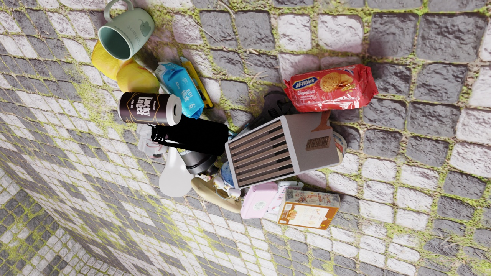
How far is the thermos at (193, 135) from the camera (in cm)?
88.8
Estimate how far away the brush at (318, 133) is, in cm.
67.5
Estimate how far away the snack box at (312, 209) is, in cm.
97.4
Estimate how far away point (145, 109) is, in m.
0.758
